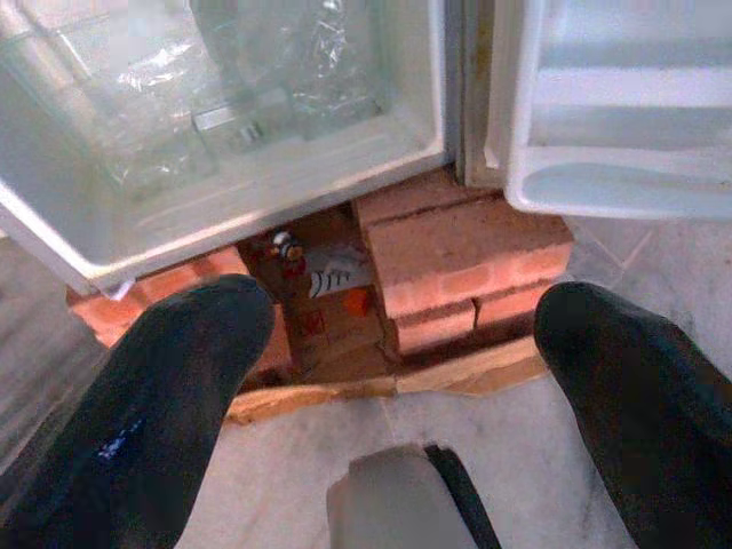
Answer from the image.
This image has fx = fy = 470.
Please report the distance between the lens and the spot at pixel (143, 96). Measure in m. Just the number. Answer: 0.458
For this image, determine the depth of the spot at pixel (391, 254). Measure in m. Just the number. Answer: 0.487
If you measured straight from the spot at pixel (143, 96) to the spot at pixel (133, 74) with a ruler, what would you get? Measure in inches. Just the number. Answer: 0.9
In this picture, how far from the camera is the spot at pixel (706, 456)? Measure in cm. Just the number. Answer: 5.7
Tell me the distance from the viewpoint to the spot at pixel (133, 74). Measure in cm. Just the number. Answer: 44.1
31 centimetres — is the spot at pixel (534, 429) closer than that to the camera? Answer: no
